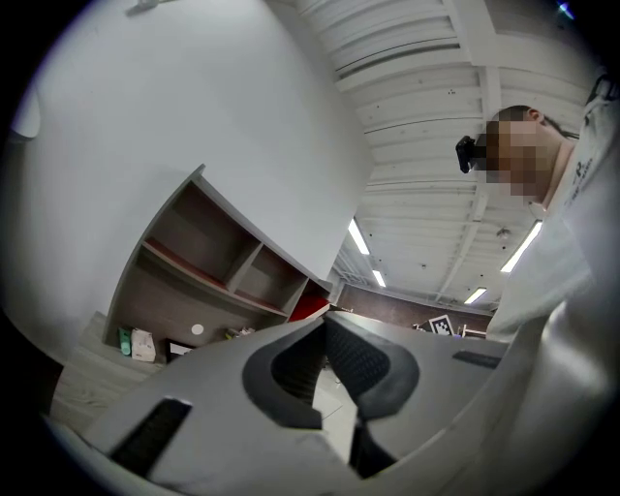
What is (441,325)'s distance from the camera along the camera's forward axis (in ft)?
0.836

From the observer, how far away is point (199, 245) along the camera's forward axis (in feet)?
1.438

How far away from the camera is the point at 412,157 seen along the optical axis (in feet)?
4.205

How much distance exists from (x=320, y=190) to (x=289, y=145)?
1.071ft

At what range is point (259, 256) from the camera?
62.7 centimetres

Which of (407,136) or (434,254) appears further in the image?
(434,254)

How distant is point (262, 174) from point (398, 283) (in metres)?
4.946

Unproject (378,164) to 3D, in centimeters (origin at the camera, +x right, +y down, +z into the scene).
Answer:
(75.6, -98.3, 156.5)

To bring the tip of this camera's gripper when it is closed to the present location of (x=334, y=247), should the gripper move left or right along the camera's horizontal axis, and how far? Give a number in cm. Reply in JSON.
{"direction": "right", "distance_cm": 13.4}

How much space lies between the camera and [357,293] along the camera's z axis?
18.680 ft

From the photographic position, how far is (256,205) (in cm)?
59.7

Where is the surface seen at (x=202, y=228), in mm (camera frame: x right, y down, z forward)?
(-401, -60, 443)

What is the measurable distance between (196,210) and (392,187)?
2061 millimetres

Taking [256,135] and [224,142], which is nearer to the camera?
[224,142]

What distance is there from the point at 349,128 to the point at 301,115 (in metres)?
0.611

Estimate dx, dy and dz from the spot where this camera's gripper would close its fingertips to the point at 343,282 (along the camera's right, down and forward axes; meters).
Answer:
(1.173, 1.549, 5.982)

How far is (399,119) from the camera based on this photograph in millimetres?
1020

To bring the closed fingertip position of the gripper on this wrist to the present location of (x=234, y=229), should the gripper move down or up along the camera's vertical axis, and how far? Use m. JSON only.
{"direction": "up", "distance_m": 0.117}

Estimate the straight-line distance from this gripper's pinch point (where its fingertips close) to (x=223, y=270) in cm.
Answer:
55.0

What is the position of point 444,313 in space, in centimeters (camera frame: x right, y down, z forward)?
(429.2, 229.4, 369.5)

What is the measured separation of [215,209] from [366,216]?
242.4 cm

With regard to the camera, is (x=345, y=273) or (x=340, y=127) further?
(x=345, y=273)

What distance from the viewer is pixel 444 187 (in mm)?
1336

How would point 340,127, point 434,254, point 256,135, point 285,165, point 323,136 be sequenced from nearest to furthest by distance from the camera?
point 256,135, point 285,165, point 323,136, point 340,127, point 434,254

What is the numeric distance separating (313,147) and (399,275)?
13.474 ft

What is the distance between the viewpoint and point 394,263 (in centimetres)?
337.1

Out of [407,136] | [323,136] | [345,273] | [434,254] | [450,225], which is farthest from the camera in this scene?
[345,273]
